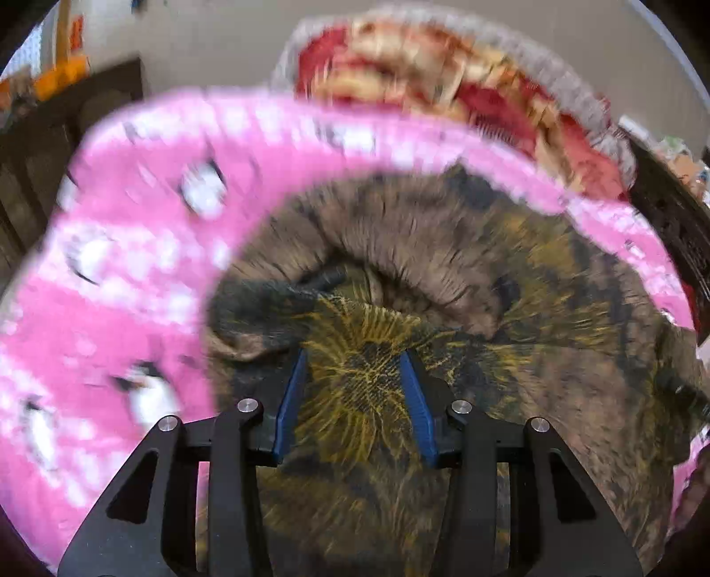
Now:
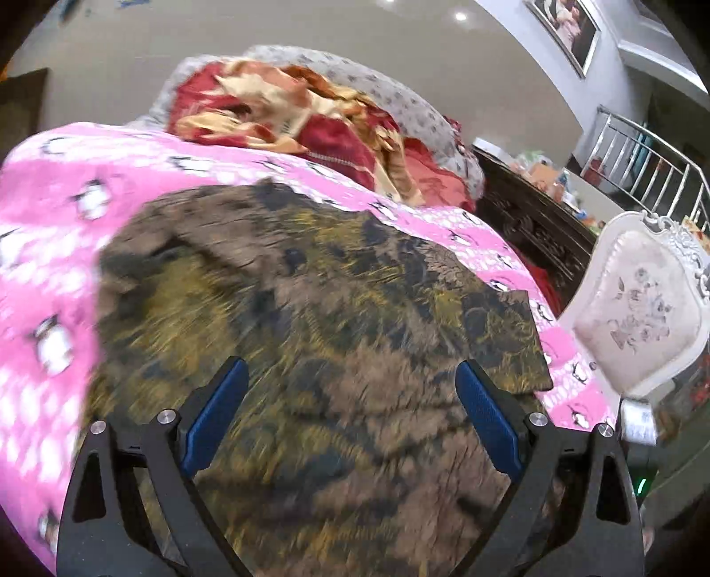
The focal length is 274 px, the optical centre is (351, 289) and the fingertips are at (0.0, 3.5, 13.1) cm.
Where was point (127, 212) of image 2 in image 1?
[255, 212]
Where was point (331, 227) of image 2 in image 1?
[544, 243]
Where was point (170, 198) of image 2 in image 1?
[328, 188]
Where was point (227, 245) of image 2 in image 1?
[421, 266]
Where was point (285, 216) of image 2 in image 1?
[491, 225]
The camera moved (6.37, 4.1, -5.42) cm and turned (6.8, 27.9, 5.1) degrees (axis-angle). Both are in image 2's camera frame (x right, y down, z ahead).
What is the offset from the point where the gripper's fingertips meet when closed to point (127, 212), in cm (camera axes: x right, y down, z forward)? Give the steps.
Match in image 1: (255, 212)
Lens distortion: too large to triangulate
Depth ≈ 16.5 cm
Right of the camera ≈ -18.8 cm
Down from the camera ≈ -6.4 cm
Offset = (right, down, depth) - fingertips = (-18.8, -6.4, 16.5) - (0.0, 3.5, 13.1) = (-18.8, -9.9, 3.4) cm
Between the fingers? no
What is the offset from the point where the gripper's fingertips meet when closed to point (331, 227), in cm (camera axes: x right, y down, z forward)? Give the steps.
Match in image 1: (544, 243)
Lens distortion: too large to triangulate
Depth ≈ 26.2 cm
Right of the camera ≈ -1.9 cm
Down from the camera ≈ -6.1 cm
Offset = (right, down, depth) - fingertips = (-1.9, -6.1, 26.2) - (0.0, 3.5, 13.1) = (-1.9, -9.6, 13.1) cm
Between the fingers? no
